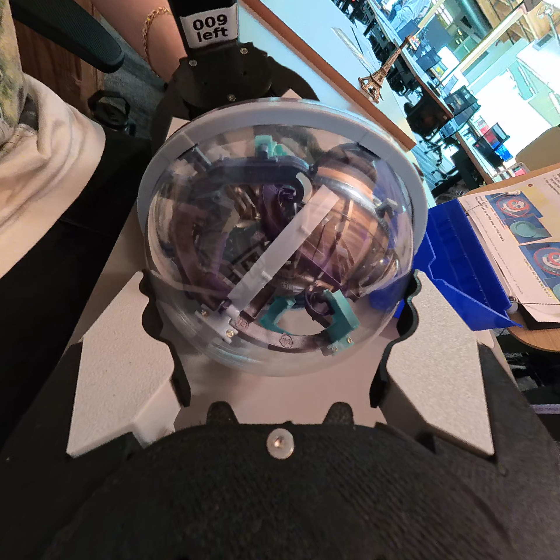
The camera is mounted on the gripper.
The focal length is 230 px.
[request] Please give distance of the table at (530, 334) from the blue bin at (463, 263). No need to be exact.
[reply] approximately 14 cm
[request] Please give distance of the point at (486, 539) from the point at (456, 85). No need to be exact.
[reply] approximately 658 cm
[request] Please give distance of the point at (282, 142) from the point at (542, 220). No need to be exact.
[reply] approximately 55 cm
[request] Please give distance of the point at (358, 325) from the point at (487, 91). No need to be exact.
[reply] approximately 714 cm
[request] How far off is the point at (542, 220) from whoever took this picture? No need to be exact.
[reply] approximately 41 cm
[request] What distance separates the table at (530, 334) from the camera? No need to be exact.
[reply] approximately 35 cm
